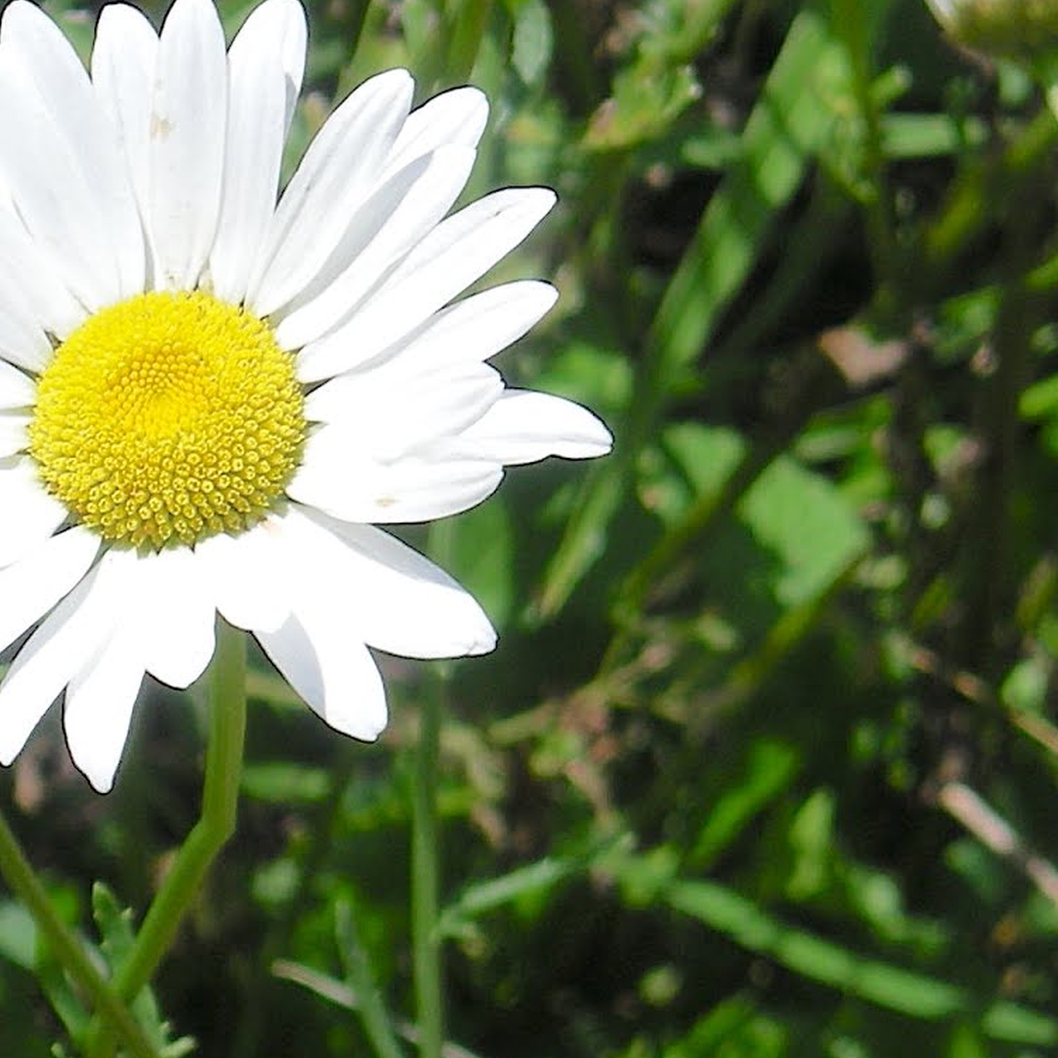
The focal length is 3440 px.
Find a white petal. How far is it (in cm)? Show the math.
Location: (64, 158)
Edge pixels: (10, 9), (114, 302)
Apparent size = sqrt((114 - 10)**2 + (302 - 9)**2) = 311 px
Actual size ~ 1.8 cm
Distance = focal length * actual size / apparent size = 3440 * 1.8 / 311 = 19.9 cm
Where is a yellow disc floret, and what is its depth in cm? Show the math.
Location: (168, 420)
Edge pixels: (30, 451), (300, 390)
Apparent size = sqrt((300 - 30)**2 + (451 - 390)**2) = 277 px
Actual size ~ 1.6 cm
Distance = focal length * actual size / apparent size = 3440 * 1.6 / 277 = 19.9 cm
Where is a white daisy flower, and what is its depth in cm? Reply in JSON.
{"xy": [157, 375], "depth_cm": 19.8}
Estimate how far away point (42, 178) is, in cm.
20.0
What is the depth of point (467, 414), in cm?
18.2
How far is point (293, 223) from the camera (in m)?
0.202
